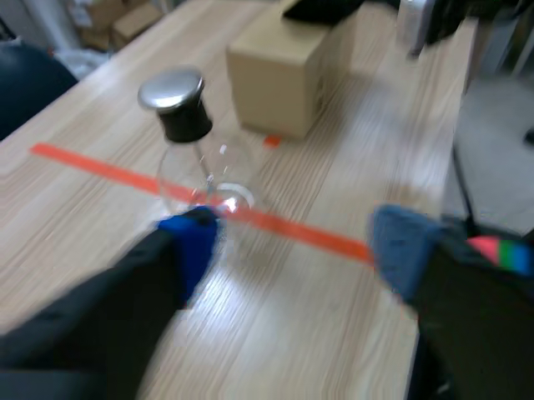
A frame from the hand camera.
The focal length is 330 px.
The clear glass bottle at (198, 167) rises 15.2 cm from the table.
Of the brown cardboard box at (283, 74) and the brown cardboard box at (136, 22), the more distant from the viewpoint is the brown cardboard box at (136, 22).
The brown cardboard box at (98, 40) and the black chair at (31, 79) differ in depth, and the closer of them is the black chair.
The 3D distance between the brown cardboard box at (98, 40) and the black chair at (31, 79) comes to 173.2 cm.
